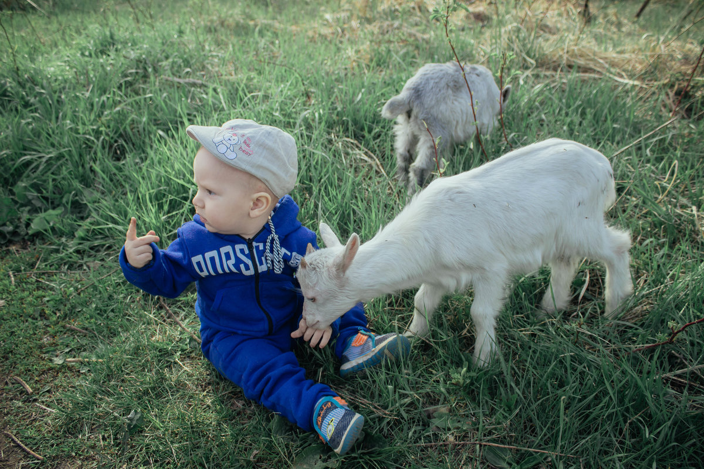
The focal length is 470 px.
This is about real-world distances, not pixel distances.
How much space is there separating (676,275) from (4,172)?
5033 millimetres

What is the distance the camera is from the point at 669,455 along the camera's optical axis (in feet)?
7.07

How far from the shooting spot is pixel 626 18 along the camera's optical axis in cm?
787

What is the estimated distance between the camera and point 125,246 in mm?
2256

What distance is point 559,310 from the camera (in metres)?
2.95

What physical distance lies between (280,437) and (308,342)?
0.58 m

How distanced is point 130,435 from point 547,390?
2.11 m

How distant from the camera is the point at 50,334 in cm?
295

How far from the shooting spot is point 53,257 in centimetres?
346

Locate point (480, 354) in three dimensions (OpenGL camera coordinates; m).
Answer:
(0.70, -0.66, -2.58)

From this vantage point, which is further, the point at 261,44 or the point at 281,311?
the point at 261,44

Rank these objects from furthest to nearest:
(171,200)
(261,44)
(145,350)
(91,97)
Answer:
(261,44)
(91,97)
(171,200)
(145,350)

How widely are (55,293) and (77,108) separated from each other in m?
1.90

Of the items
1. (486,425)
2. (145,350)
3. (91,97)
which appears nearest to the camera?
(486,425)

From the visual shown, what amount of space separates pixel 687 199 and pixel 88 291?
14.1 feet

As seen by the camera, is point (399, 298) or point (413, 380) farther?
point (399, 298)

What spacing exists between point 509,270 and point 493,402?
70 cm

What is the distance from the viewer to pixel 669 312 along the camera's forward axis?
268 centimetres

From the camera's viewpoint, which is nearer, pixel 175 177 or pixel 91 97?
pixel 175 177

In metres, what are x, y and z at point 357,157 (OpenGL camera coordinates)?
(0.05, 0.64, -3.94)

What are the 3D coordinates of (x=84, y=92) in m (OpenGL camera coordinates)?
(-2.50, 1.32, -4.41)

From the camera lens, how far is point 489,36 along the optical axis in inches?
218

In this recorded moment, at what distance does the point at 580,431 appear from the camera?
90.2 inches
